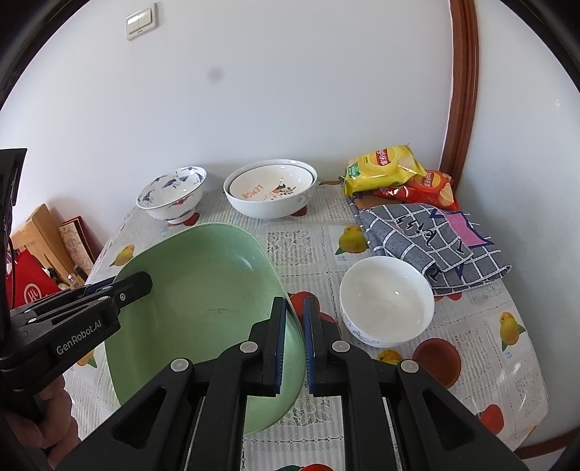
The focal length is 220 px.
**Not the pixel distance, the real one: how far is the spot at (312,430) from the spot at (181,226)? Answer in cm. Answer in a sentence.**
They're about 46.4 centimetres apart.

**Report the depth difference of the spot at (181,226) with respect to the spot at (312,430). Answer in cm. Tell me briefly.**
Around 27.4 centimetres deeper.

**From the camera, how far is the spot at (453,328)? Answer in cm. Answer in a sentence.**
The spot at (453,328) sits about 25.5 centimetres away.

